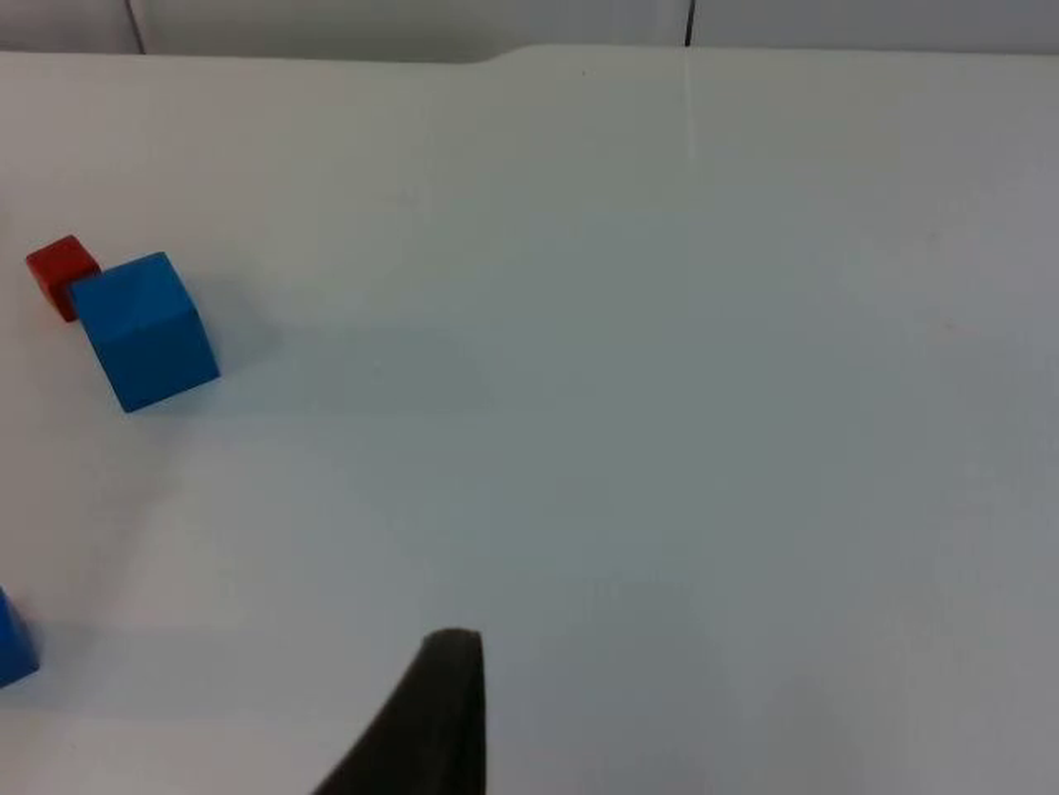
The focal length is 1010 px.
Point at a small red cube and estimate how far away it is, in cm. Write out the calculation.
Location: (60, 264)
Endpoints: (45, 292), (90, 256)
Size in pixels = √((90 − 45)² + (292 − 256)²) = 58 px
Actual size ≈ 2.9 cm
Distance = focal length × actual size ÷ size in pixels = 1010 × 2.9 ÷ 58 = 50.5 cm
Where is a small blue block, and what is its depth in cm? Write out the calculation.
Location: (138, 313)
Endpoints: (118, 266), (169, 394)
Size in pixels = √((169 − 118)² + (394 − 266)²) = 138 px
Actual size ≈ 6.6 cm
Distance = focal length × actual size ÷ size in pixels = 1010 × 6.6 ÷ 138 = 48.3 cm
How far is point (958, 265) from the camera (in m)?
0.577
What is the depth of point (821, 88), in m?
0.696
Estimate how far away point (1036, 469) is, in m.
0.483
